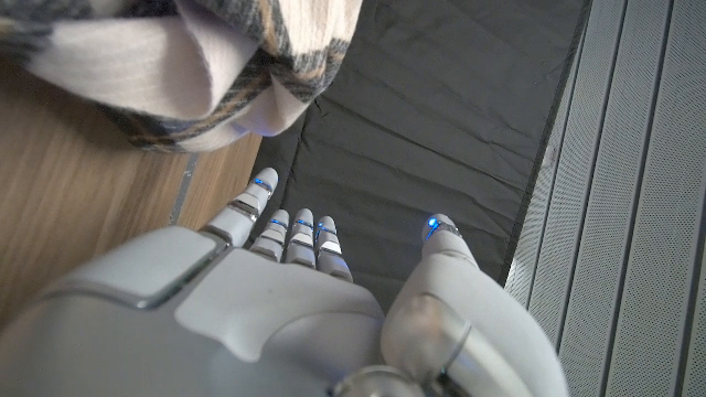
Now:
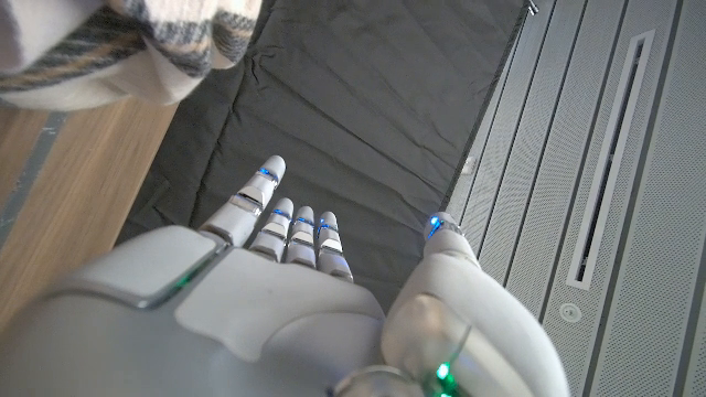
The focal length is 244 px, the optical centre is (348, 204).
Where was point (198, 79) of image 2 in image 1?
[307, 104]
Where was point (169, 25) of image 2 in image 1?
[303, 56]
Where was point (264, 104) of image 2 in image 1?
[327, 128]
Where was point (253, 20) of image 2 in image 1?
[348, 42]
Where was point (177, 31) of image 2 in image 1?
[307, 60]
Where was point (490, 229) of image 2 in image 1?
[587, 226]
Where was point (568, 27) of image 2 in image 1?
out of view
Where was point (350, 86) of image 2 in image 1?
[405, 96]
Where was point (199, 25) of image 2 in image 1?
[321, 52]
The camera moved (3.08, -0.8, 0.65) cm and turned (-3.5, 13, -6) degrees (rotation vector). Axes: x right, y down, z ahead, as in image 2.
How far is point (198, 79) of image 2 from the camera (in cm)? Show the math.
Same point in image 1: (307, 104)
Lens distortion: small, but non-square pixels can throw off triangulation
Depth ~ 13.6 cm
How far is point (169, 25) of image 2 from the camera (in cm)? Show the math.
Same point in image 1: (303, 56)
Lens distortion: small, but non-square pixels can throw off triangulation
Depth ~ 9.3 cm
